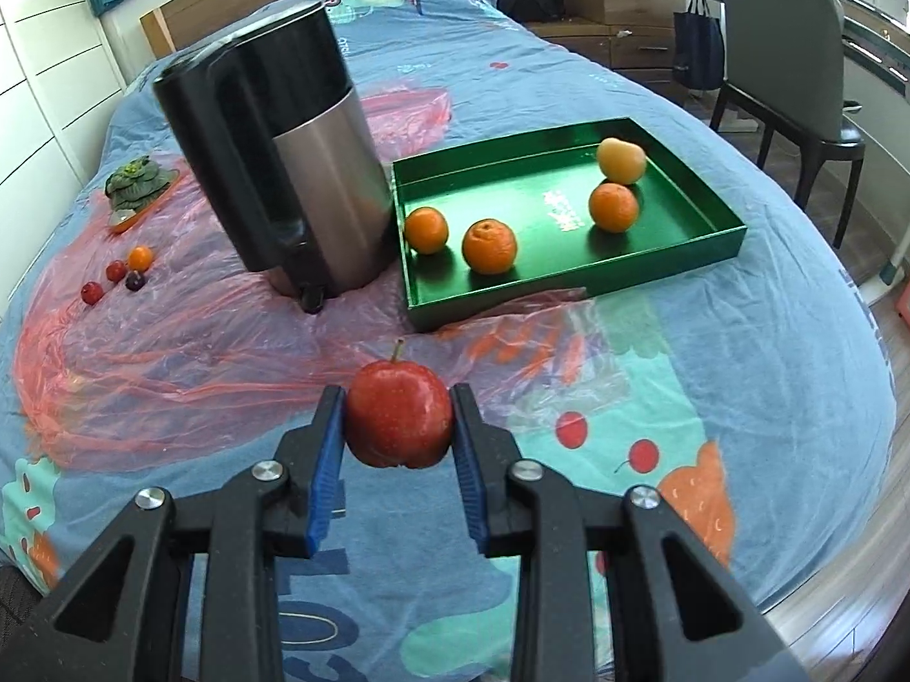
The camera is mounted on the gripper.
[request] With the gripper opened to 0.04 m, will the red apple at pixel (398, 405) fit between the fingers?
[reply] Yep.
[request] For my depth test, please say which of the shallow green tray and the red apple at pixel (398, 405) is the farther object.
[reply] The shallow green tray.
